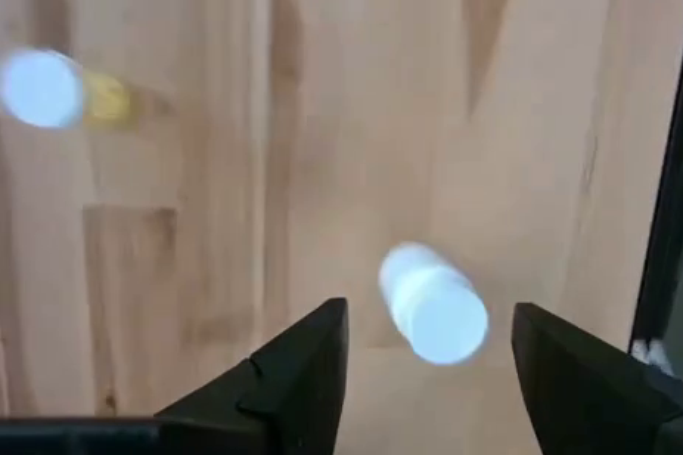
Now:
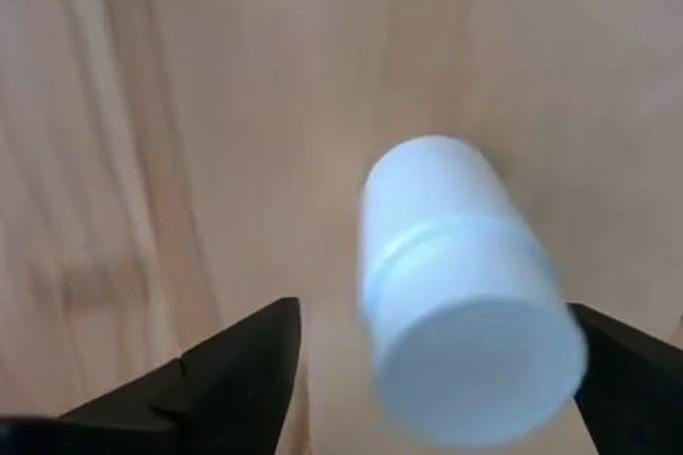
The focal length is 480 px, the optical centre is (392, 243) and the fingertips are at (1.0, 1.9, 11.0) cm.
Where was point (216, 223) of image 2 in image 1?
[299, 290]
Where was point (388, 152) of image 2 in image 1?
[391, 254]
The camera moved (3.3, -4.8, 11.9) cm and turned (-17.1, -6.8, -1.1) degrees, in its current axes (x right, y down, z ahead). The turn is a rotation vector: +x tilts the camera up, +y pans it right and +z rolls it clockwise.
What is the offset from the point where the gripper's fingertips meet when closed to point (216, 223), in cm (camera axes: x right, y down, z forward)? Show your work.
Same point in image 1: (299, 290)
Lens distortion: small
Corrected for the turn = (299, 290) rotated by (17.1, 6.8, 1.1) degrees = (357, 144)
Parallax in x = 357 - 216 = 141 px
Pixels from centre = 357 - 392 = -35 px
Depth = (focal length × move right - pixels from centre × move ahead) / parallax = (480 × 3.3 - (-35) × 11.9) / 141 = (1584 - (-416.5)) / 141 = 2000.5 / 141 = 14.2 cm
Right of the camera = (x - centre x) × depth / focal length = (216 - 392) × 14.2 / 480 = -5.2 cm
Down from the camera = (y - centre y) × depth / focal length = (223 - 243) × 14.2 / 480 = -0.6 cm
From the fingertips = (right, down, depth) - fingertips = (-5.2, -0.6, 14.2) - (1.0, 1.9, 11.0) = (-6.2, -2.5, 3.2) cm
If I closed now, would that point be between the fingertips? no
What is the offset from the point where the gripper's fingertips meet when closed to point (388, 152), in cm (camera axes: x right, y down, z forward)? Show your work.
Same point in image 1: (391, 254)
Lens distortion: small
Corrected for the turn = (391, 254) rotated by (17.1, 6.8, 1.1) degrees = (451, 107)
Parallax in x = 451 - 388 = 63 px
Pixels from centre = 451 - 392 = 59 px
Depth = (focal length × move right - pixels from centre × move ahead) / parallax = (480 × 3.3 - 59 × 11.9) / 63 = (1584 - 702.1) / 63 = 881.9 / 63 = 14.0 cm
Right of the camera = (x - centre x) × depth / focal length = (388 - 392) × 14.0 / 480 = -0.1 cm
Down from the camera = (y - centre y) × depth / focal length = (152 - 243) × 14.0 / 480 = -2.7 cm
From the fingertips = (right, down, depth) - fingertips = (-0.1, -2.7, 14.0) - (1.0, 1.9, 11.0) = (-1.1, -4.6, 3.0) cm
If I closed now, would that point be between the fingertips? no
